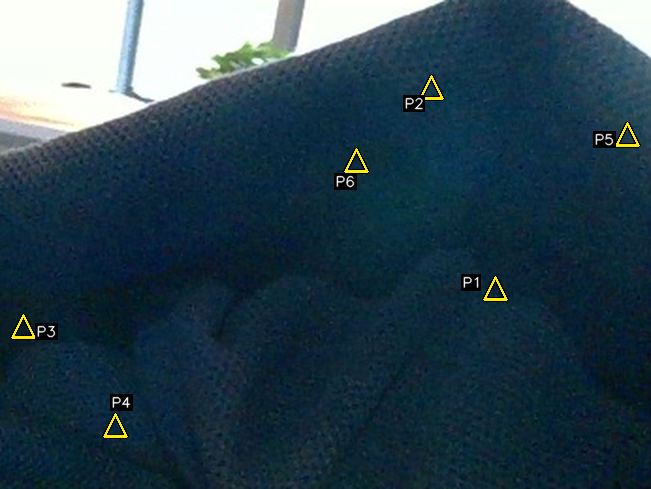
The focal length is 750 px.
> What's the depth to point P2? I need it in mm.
Roughly 73 millimetres
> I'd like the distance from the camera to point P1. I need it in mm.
Roughly 80 millimetres
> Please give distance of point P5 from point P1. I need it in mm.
Roughly 20 millimetres
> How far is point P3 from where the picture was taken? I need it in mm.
Roughly 86 millimetres
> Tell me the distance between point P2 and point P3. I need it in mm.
Roughly 54 millimetres
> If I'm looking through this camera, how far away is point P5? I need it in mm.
Roughly 67 millimetres
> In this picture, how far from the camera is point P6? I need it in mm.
Roughly 76 millimetres
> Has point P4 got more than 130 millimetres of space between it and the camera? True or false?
False
